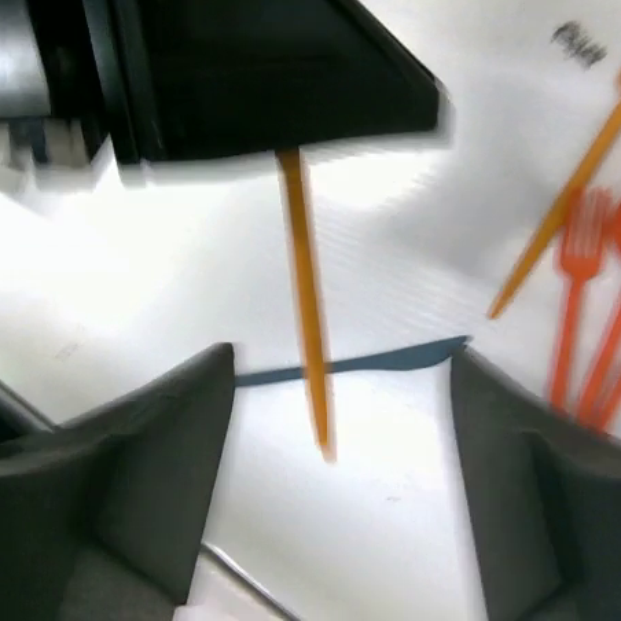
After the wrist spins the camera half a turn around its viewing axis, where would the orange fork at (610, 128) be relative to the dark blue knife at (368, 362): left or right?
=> left
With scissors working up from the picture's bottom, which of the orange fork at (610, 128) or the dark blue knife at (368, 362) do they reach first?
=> the dark blue knife
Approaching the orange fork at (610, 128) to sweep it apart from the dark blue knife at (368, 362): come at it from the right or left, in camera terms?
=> left
